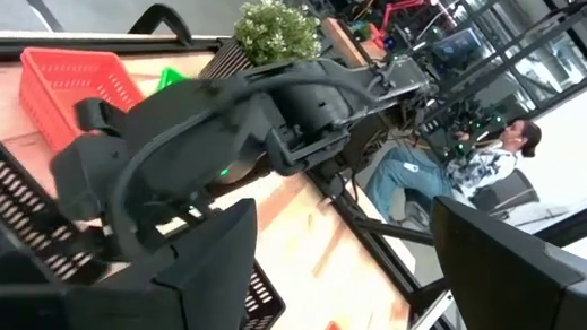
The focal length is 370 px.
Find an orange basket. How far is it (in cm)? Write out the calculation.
Pixel: (66, 77)
Endpoints: (26, 110), (117, 55)
Span in the image = √((117 - 26)² + (110 - 55)²) = 106 px
Actual span ≈ 12.3 cm
Distance = focal length × actual span / span in the image = 370 × 12.3 / 106 = 42.9 cm
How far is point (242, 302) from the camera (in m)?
0.090
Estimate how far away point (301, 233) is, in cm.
68.3
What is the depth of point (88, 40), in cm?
52.8
